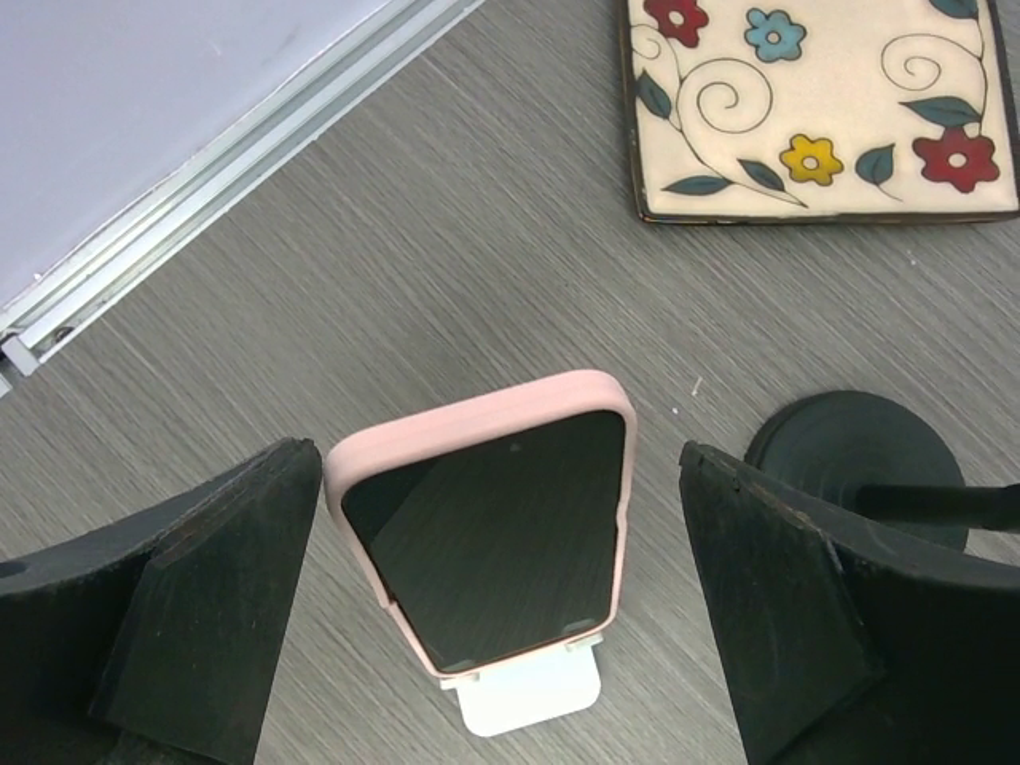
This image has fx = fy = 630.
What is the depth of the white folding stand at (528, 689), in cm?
29.0
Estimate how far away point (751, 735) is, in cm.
10.8
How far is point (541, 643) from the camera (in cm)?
24.0
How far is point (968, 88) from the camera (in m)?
0.34
